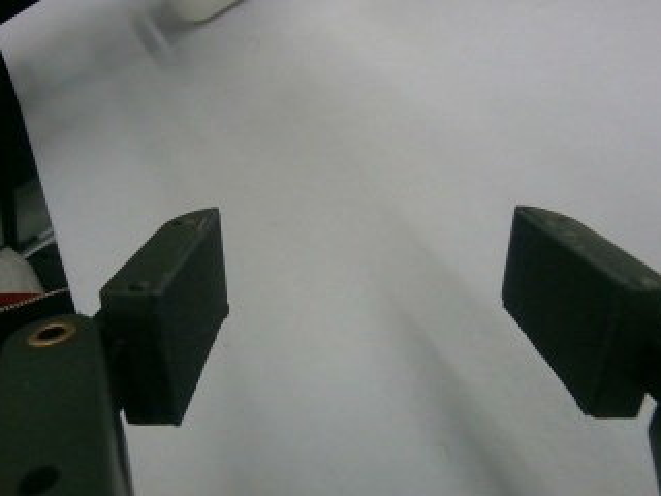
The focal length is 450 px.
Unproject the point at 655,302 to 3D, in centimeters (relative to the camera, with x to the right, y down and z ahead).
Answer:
(5.1, 0.9, 6.9)

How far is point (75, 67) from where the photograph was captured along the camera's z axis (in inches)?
14.32

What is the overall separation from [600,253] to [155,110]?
28.9 centimetres

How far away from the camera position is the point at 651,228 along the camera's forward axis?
165mm

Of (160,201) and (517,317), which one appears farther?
(160,201)

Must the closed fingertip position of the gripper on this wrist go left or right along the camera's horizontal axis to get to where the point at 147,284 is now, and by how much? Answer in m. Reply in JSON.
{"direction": "left", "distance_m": 0.039}

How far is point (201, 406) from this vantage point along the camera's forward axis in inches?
6.87

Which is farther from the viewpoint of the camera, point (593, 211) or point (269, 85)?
point (269, 85)

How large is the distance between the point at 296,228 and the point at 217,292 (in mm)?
113

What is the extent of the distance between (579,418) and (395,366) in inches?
2.35

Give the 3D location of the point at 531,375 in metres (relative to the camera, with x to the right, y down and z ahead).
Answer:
(0.067, 0.042, 0.148)

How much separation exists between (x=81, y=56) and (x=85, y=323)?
0.382m

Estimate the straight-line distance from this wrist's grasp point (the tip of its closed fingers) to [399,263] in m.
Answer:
0.075

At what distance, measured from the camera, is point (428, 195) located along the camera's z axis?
0.657 ft

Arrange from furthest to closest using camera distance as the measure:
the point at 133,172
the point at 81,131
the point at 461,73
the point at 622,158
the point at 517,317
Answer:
the point at 81,131 → the point at 133,172 → the point at 461,73 → the point at 622,158 → the point at 517,317

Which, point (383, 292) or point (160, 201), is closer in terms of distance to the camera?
point (383, 292)

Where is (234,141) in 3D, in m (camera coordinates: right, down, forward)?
(-0.055, -0.061, 0.258)

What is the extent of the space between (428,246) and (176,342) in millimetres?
130

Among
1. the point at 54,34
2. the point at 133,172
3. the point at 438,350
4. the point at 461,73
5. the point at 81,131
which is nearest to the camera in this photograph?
the point at 438,350

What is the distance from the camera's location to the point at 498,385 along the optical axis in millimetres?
149

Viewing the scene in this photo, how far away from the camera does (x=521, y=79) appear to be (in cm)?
22.4

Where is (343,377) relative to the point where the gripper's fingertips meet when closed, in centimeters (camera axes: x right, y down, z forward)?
(-0.5, 4.1, 5.3)

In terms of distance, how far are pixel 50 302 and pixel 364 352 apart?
165mm

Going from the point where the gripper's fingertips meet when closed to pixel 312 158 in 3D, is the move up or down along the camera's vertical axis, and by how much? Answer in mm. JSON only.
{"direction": "up", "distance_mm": 53}

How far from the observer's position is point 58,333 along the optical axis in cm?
7.2

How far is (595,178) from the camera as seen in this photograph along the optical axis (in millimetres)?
182

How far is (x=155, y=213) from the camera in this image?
243 millimetres
